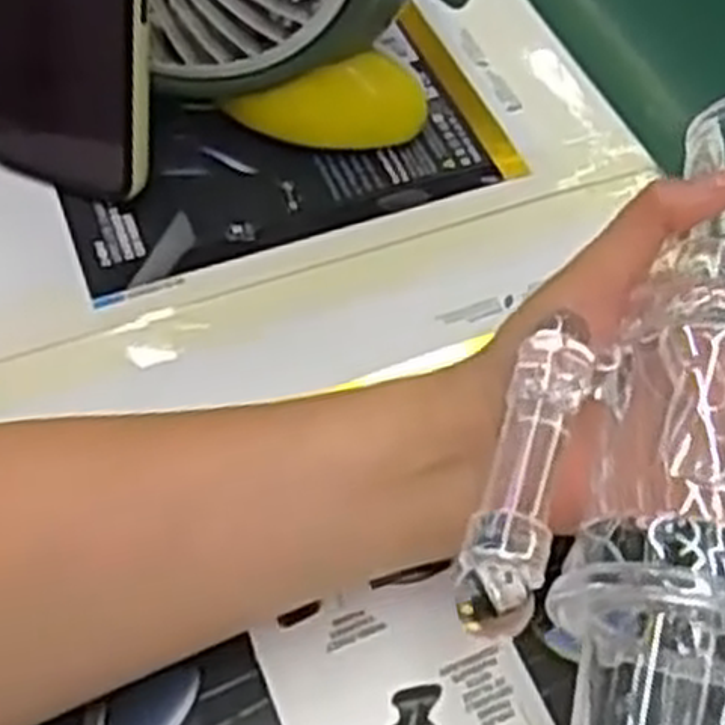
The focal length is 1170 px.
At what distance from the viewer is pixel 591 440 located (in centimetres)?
34.3

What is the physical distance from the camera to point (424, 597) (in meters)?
0.404

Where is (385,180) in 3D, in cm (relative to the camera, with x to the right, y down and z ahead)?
(1.1, -8.3, 52.3)

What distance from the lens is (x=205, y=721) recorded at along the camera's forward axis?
382 millimetres

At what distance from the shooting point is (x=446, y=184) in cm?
51.8

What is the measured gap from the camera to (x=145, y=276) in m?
0.485

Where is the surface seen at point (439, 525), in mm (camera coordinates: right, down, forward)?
(25, 49, 367)

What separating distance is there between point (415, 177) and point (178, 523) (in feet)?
0.741

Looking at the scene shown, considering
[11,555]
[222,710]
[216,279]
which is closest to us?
[11,555]

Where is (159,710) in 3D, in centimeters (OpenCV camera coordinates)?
(-6.0, 10.5, 38.4)

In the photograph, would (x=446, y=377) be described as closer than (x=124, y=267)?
Yes

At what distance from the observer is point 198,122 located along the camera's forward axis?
1.758ft

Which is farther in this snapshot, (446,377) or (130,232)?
(130,232)

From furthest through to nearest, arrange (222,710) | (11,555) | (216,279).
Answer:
(216,279) → (222,710) → (11,555)

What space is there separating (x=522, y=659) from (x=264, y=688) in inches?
3.24

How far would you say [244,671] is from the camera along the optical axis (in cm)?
39.0

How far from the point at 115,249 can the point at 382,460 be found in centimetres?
19.0

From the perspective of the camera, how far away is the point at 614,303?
1.160 feet

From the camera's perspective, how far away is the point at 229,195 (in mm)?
520

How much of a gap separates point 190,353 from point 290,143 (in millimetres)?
115

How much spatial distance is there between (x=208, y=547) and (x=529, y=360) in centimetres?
10.7

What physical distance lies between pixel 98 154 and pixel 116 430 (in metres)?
0.264
